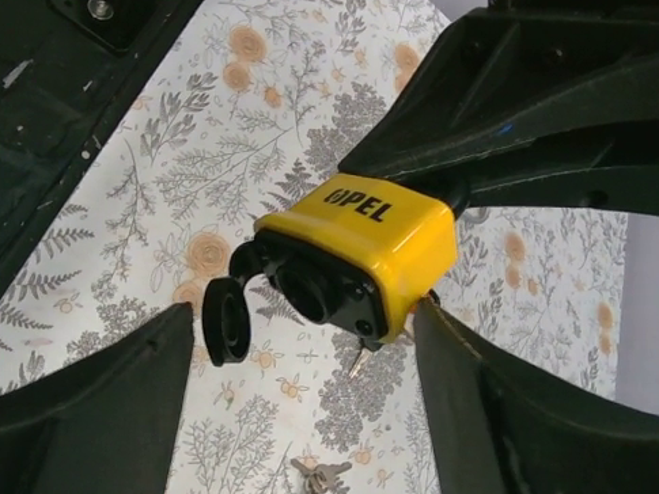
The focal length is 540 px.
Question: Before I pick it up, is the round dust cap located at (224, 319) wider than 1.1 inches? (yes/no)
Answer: no

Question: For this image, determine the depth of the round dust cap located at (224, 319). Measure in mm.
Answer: approximately 140 millimeters

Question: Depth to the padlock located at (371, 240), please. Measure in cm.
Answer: approximately 13.1 centimeters

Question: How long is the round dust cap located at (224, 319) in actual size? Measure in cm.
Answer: approximately 2.2 centimeters

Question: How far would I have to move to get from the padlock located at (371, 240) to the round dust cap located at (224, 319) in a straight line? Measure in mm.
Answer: approximately 43 millimeters

